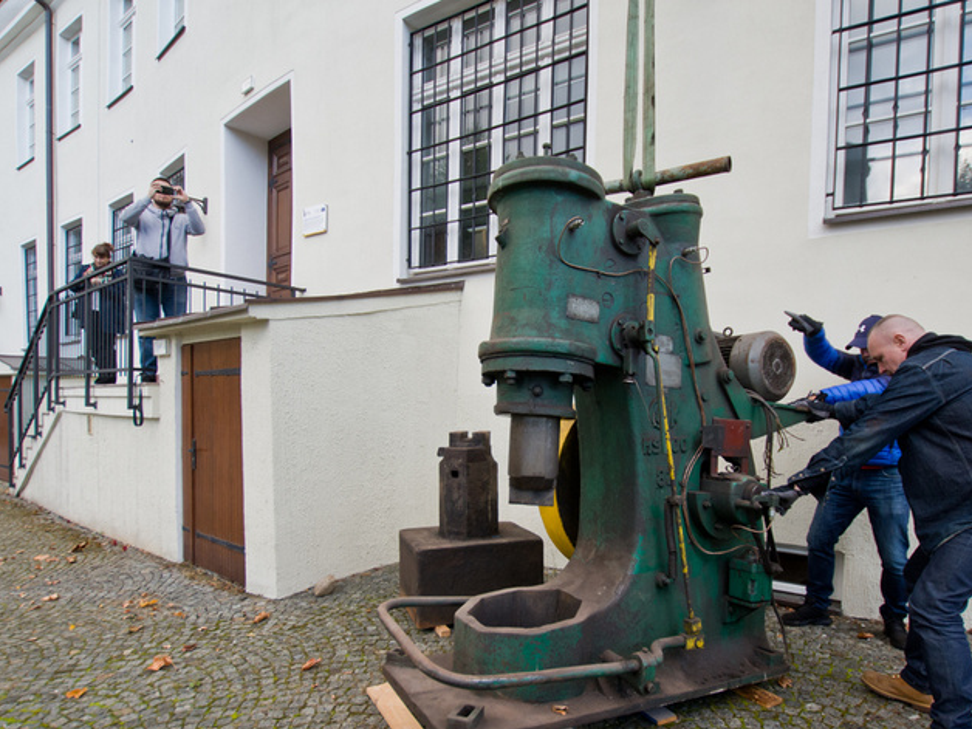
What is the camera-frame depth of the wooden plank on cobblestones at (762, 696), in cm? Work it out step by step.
Opposite edges: (734, 690), (783, 701)
Physical span parallel to the image plane: about 22.9 cm
Span in pixels = sqrt((783 - 734)^2 + (701 - 690)^2) = 50 px
Focal length: about 660 px
Distance = focal length * physical span / span in pixels = 660 * 22.9 / 50 = 302.3 cm
